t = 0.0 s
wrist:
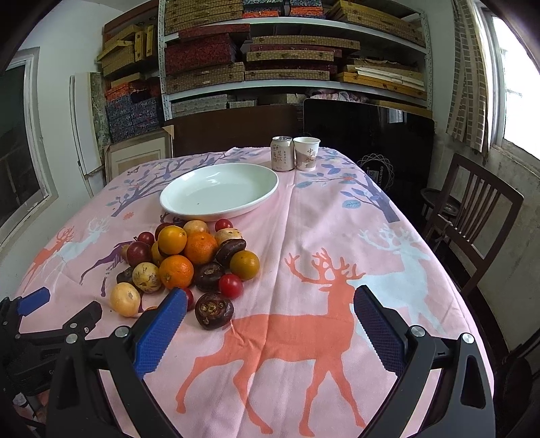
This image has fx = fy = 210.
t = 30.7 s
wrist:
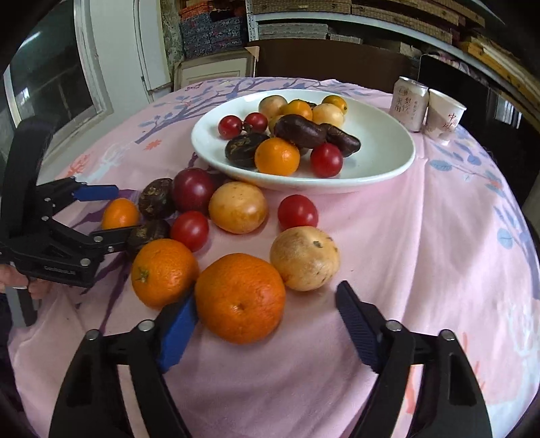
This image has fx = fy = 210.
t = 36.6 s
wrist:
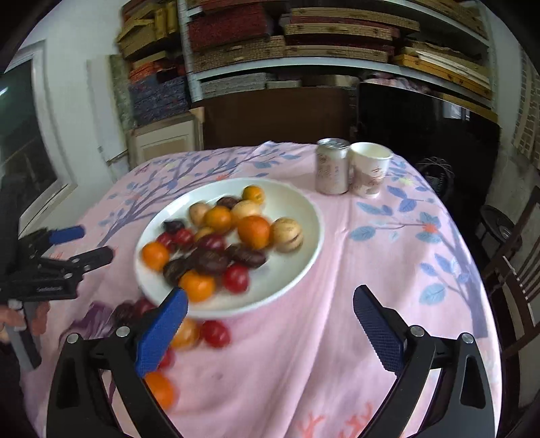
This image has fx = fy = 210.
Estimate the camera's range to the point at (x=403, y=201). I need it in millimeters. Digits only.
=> 307
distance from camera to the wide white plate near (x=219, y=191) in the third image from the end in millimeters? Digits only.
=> 458
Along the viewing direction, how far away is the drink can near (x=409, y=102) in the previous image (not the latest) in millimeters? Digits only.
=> 231
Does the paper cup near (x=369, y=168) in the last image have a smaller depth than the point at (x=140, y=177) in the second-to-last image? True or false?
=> False.
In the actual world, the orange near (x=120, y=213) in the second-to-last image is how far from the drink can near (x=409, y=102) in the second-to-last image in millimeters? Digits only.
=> 405
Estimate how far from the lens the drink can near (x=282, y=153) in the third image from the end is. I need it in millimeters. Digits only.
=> 527
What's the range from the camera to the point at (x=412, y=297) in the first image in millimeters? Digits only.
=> 206
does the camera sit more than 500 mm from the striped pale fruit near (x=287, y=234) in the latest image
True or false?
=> False.
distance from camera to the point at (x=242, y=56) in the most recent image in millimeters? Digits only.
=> 804
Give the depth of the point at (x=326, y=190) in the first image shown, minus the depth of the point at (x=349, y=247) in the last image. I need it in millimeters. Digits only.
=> 179
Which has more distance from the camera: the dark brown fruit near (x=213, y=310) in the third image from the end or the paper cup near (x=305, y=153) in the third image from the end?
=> paper cup
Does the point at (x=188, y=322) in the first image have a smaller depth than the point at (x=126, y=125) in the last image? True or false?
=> True.
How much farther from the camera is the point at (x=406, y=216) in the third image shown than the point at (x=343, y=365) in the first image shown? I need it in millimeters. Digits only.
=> 120
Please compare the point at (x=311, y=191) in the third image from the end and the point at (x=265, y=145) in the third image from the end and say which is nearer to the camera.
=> point at (x=311, y=191) in the third image from the end
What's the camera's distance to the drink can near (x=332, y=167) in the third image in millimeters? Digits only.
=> 320
